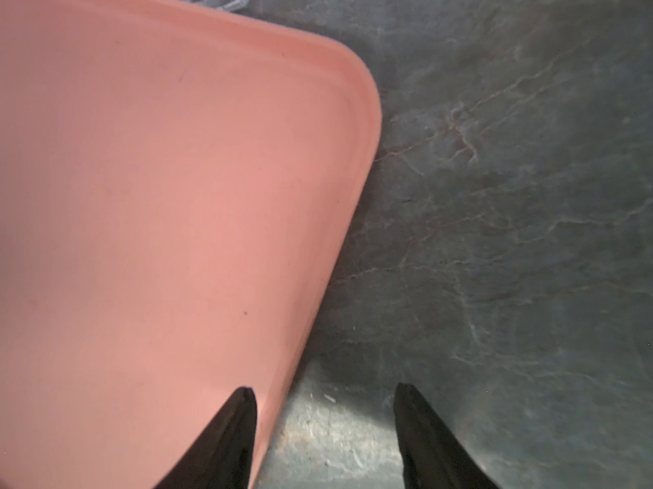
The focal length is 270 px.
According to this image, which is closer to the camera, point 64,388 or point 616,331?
point 616,331

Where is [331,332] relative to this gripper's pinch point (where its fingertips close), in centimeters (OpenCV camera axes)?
(0.4, -1.5, 2.2)

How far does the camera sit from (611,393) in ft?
0.31

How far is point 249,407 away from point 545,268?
11.2 cm

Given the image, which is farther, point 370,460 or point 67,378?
point 67,378

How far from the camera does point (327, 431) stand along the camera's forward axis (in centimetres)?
11.6

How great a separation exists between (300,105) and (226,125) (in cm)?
3.7

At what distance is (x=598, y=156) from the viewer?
0.10 meters

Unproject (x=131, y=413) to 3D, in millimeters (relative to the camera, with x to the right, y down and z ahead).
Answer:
(-98, 79, 136)

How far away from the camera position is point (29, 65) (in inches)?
6.33

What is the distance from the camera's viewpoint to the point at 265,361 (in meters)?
0.12

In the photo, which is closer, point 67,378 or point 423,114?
point 423,114

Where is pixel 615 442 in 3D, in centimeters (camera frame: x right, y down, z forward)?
(9.8, 6.3, 9.4)

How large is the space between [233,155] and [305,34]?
58mm

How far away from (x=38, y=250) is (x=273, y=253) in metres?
0.14

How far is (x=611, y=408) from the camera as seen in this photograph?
0.311ft

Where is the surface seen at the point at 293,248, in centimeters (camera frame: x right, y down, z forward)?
(-1.5, 0.2, 12.1)

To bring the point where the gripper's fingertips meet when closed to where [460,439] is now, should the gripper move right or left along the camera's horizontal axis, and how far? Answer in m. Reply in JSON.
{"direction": "right", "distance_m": 0.053}

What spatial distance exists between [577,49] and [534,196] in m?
0.05

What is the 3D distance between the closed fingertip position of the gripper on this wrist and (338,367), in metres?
0.02

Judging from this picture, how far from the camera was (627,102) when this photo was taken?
3.79 inches

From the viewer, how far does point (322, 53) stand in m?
0.12

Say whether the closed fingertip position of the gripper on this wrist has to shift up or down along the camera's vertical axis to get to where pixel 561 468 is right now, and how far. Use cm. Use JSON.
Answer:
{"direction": "down", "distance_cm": 2.4}

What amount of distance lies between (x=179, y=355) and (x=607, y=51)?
0.684ft

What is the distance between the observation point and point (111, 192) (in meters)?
0.14
